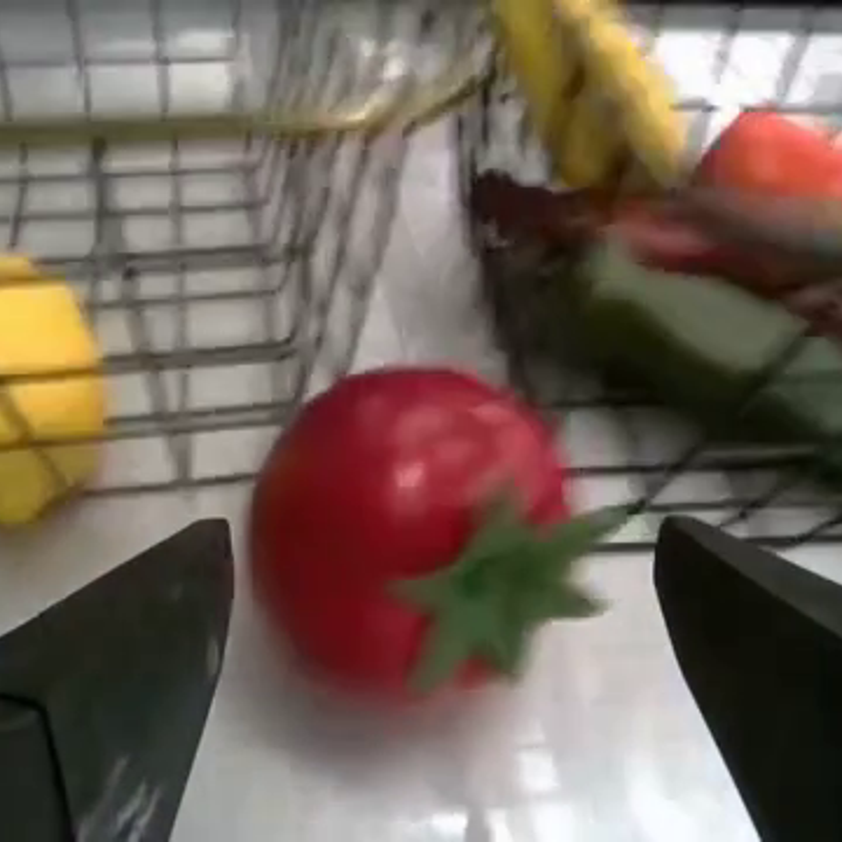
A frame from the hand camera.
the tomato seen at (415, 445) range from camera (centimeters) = 13.9
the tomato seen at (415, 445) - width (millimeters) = 64
